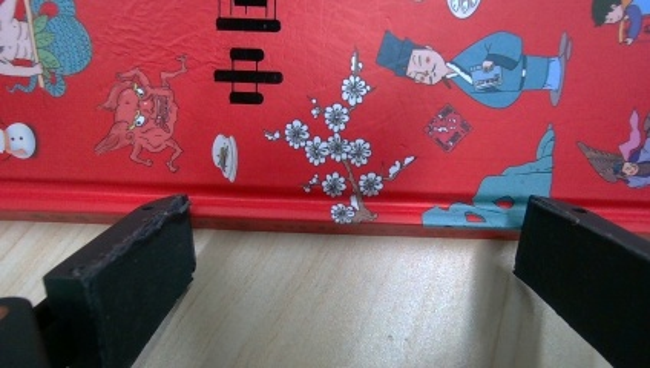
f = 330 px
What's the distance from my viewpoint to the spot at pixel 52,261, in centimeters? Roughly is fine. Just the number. 9
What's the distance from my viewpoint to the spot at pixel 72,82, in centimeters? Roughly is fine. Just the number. 9
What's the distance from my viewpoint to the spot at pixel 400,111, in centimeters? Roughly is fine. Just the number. 8
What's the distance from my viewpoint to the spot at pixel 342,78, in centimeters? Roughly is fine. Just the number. 8
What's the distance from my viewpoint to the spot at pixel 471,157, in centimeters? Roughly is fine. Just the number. 9
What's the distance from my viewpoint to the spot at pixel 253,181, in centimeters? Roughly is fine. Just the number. 9
